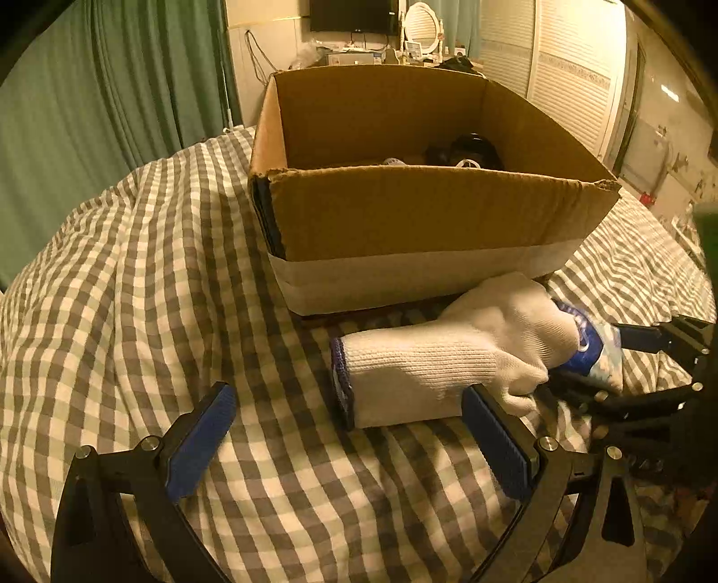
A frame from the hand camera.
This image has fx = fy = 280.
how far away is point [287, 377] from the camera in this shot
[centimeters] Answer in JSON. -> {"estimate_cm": 14.6}
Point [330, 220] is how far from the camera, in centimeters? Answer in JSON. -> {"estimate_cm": 9.4}
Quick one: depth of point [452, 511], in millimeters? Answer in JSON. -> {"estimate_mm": 102}
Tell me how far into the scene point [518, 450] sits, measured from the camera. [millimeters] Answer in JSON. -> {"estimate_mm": 63}
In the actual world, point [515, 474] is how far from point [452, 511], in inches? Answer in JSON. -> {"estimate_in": 2.6}
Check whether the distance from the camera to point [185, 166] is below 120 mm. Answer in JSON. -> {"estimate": false}
